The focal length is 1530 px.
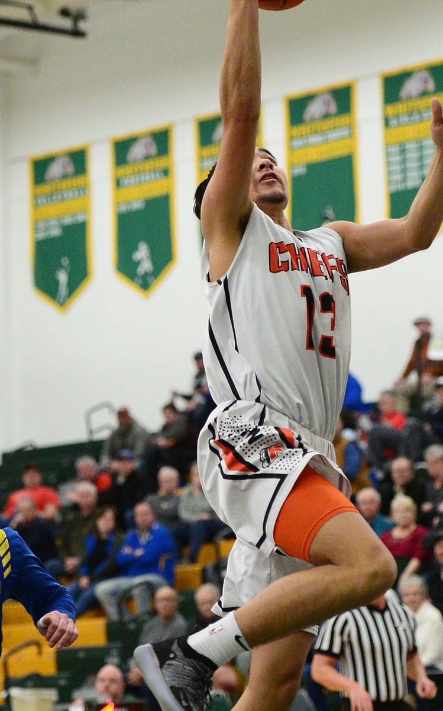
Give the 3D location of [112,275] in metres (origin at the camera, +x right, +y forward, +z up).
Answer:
(-1.76, 24.84, 1.30)

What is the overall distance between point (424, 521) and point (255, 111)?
10.6 metres

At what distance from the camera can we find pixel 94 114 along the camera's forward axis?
25.5 meters

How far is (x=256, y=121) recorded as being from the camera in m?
5.03

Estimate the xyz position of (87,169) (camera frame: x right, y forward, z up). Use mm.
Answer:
(-2220, 25416, 3062)

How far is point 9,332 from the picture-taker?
86.2 feet

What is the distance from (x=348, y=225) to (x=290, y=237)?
522 millimetres

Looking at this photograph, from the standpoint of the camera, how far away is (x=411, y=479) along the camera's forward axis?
51.1ft

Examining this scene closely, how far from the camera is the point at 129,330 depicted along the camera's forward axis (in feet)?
80.7

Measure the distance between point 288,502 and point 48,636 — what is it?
3.22 ft

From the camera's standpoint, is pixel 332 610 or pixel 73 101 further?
pixel 73 101

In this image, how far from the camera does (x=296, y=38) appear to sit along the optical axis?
74.5 ft

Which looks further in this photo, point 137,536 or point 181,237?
point 181,237

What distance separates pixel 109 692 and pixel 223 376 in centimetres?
825

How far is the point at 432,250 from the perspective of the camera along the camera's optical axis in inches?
825

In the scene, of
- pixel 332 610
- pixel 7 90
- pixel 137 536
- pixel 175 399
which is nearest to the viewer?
pixel 332 610

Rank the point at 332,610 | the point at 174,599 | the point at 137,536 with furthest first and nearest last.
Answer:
the point at 137,536 → the point at 174,599 → the point at 332,610

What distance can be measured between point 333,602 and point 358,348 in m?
17.3

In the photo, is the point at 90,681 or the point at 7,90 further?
the point at 7,90

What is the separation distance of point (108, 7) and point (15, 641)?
37.2 ft

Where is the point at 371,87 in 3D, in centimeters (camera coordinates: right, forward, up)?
(211, 2185, 377)

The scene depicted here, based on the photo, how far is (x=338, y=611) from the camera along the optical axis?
4.58 metres

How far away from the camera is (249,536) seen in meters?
4.87
